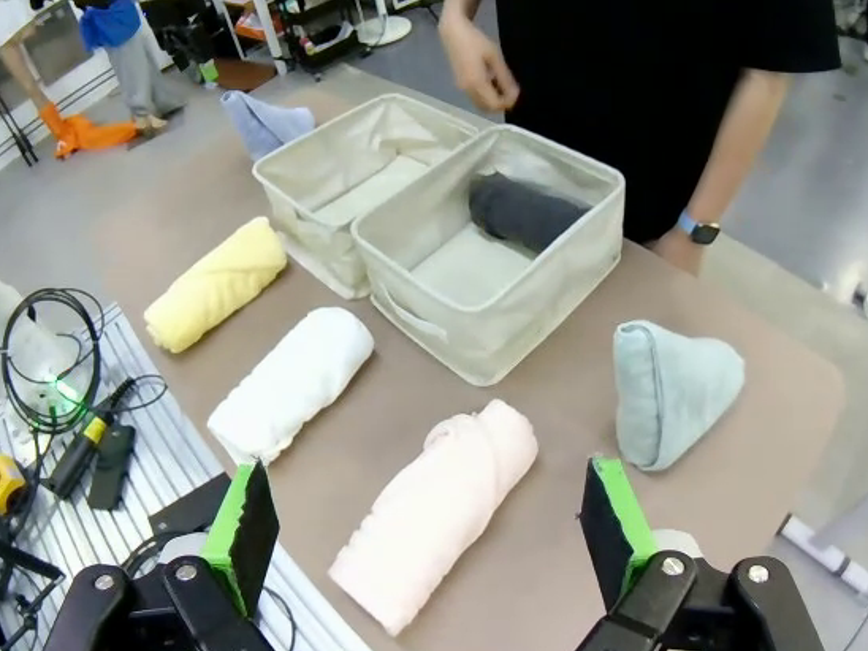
In this image, is the pink roll narrower than 20 cm? (Y/N)
Y
Which sits in front relative to the camera, the pink roll or the grille?
The pink roll is the nearer one.
